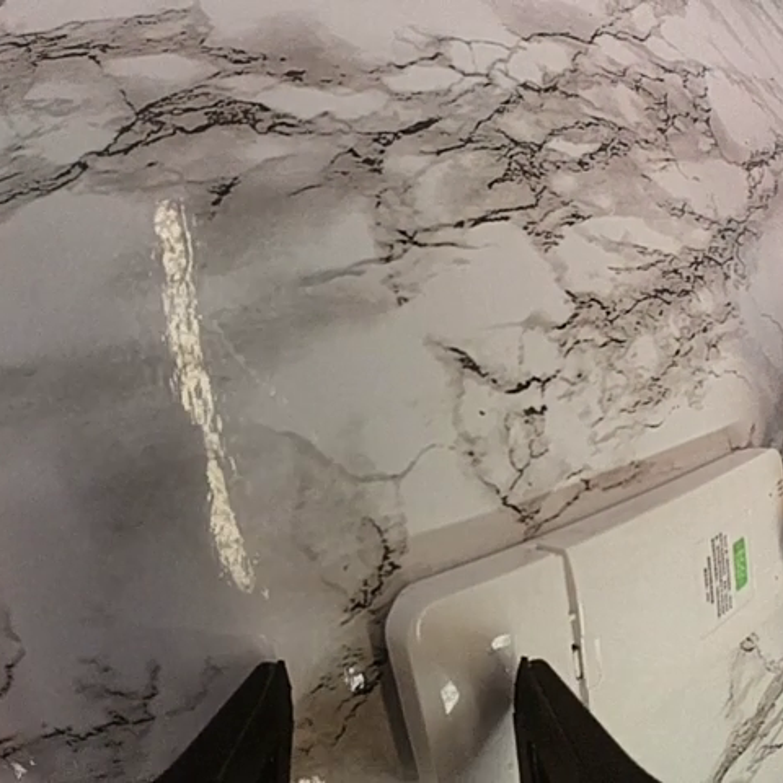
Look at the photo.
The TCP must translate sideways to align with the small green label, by 10 cm right.
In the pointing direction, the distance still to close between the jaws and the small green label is 4 cm.
